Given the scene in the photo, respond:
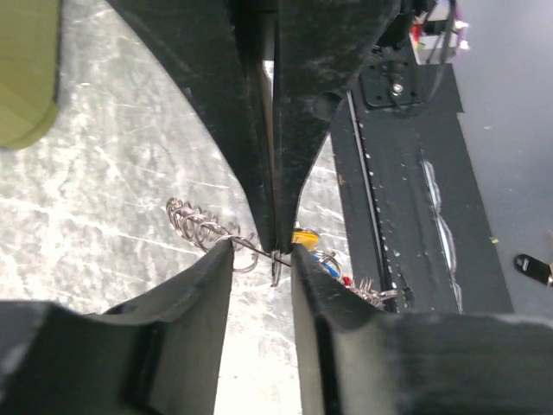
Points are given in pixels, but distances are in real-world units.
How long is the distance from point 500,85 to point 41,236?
547 millimetres

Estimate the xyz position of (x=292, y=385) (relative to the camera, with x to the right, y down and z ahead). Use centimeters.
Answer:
(1.7, 16.9, 32.4)

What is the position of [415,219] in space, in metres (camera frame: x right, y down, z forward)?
(0.150, 0.010, 0.361)

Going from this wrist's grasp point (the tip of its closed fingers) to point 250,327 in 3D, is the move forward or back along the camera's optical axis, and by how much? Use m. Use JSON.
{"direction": "forward", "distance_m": 0.187}

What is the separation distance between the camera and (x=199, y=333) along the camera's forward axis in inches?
3.49

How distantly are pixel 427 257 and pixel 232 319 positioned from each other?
0.694ft

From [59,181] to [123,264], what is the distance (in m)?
0.12

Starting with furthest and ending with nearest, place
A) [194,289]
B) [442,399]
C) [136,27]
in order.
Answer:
[194,289] > [136,27] > [442,399]

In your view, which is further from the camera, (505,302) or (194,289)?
(505,302)

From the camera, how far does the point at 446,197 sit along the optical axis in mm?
365

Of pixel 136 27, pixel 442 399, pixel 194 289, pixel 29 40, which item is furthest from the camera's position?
pixel 29 40

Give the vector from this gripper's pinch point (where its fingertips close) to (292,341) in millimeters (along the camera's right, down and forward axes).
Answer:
(23, 112, 185)

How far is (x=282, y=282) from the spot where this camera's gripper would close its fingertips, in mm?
206

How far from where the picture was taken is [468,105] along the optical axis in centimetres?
39.1

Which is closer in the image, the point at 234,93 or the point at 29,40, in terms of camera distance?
the point at 234,93

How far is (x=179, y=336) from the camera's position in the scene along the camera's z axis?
7.1 centimetres

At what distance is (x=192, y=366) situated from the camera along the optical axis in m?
0.08

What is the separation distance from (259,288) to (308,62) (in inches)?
11.74

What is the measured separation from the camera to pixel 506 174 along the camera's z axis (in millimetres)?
371

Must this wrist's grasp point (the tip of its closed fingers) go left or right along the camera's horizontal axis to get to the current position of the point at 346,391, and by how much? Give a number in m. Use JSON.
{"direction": "right", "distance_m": 0.017}

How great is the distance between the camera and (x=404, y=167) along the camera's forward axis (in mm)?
374

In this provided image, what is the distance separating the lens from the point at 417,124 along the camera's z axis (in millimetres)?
384

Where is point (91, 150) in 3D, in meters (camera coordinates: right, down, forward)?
(-0.208, -0.067, 0.379)

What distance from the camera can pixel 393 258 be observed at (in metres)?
0.35

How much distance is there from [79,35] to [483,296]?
1.814 ft

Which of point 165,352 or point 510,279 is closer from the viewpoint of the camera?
point 165,352
